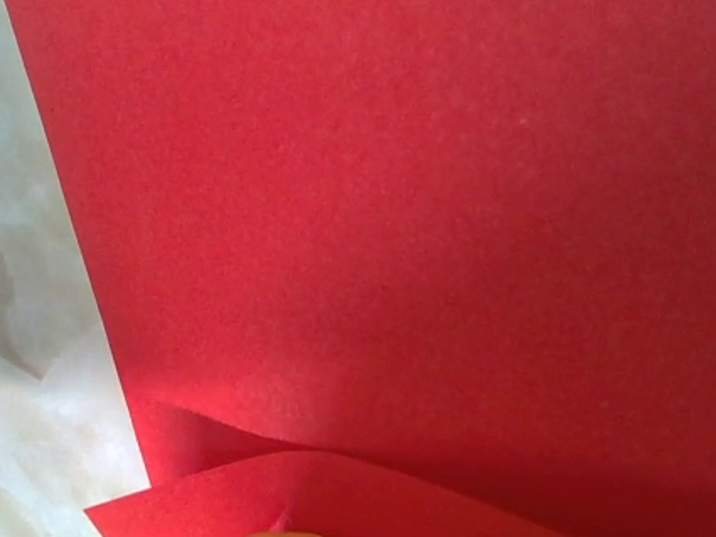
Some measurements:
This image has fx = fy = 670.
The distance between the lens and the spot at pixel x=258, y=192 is 3 inches.
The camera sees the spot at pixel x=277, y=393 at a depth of 3 inches.
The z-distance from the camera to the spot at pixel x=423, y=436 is 3 inches.
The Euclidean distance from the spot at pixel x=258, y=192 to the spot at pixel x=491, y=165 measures 1 inch.
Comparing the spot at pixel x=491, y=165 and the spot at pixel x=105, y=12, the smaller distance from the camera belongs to the spot at pixel x=491, y=165.
